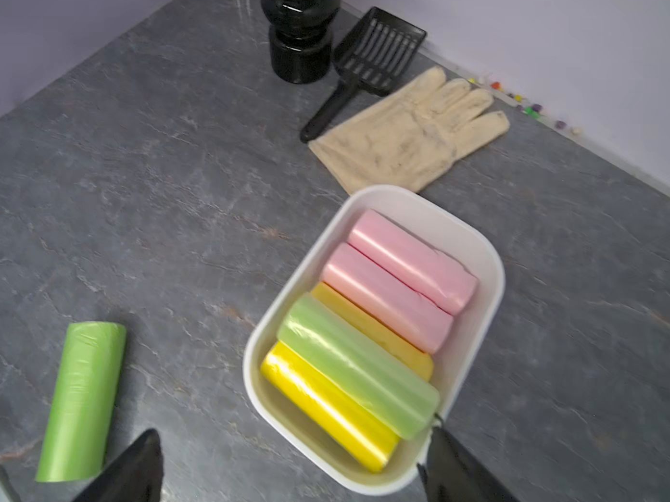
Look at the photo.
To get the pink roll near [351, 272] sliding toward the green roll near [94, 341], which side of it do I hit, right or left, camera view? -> Right.
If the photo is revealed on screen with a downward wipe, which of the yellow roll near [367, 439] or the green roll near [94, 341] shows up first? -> The green roll.
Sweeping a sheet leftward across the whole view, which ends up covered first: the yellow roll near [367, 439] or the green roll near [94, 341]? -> The yellow roll.
